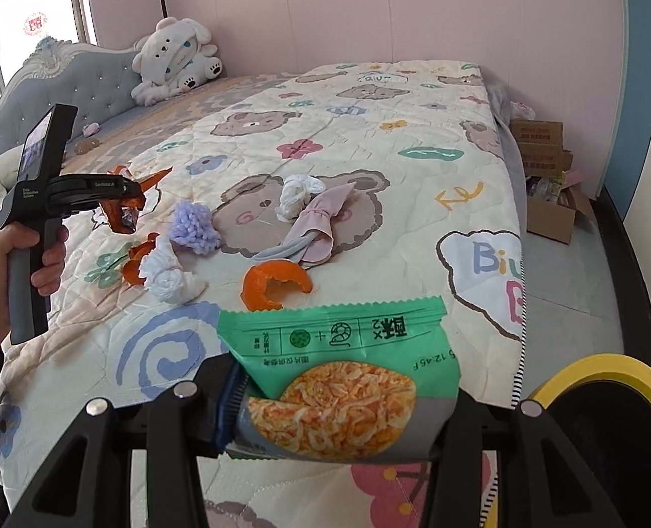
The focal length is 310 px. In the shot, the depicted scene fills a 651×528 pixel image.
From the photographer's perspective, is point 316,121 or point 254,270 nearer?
point 254,270

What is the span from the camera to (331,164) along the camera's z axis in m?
0.458

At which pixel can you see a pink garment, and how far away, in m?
[313, 222], 0.293 m

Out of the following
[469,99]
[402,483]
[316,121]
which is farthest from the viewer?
[469,99]

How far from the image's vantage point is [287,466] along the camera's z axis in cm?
15.7

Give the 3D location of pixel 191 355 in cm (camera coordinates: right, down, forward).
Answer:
(-10.6, 7.4, 22.3)

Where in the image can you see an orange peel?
(275,284)

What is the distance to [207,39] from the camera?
1.548 meters

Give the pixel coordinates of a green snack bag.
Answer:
(339, 377)

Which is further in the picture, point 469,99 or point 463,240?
point 469,99

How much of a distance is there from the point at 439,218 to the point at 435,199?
0.137ft

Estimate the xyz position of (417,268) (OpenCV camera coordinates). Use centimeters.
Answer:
(8.4, 0.4, 27.4)

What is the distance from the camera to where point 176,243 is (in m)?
0.325

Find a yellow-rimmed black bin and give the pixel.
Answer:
(615,452)

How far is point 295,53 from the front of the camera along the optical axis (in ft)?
4.955

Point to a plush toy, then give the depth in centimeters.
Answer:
(176, 60), 153.4 centimeters

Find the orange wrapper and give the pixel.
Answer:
[121, 217]

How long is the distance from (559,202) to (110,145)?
201.9 centimetres

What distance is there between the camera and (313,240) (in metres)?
0.289

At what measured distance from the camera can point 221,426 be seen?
0.067m

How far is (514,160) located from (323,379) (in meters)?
0.584

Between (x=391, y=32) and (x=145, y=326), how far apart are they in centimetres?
162.4

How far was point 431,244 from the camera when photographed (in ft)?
0.967
